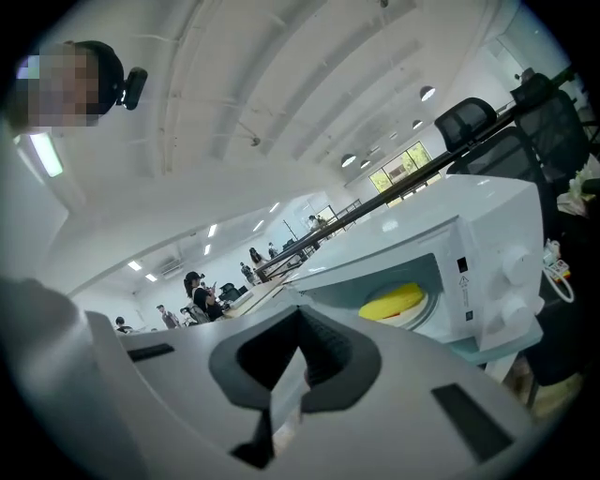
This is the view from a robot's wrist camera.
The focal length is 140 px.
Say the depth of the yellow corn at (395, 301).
It's 0.258 meters away.
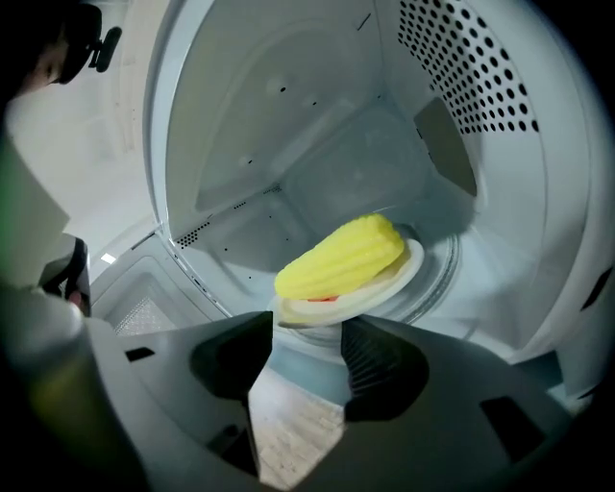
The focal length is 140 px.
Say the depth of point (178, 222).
It's 0.135 meters away.
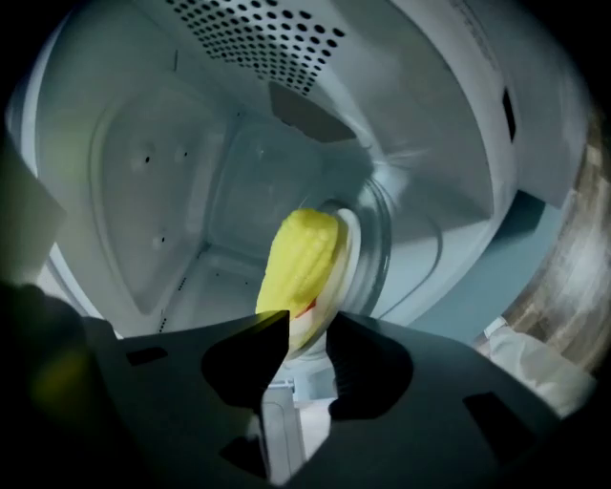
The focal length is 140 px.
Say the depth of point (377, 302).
It's 0.090 meters away.
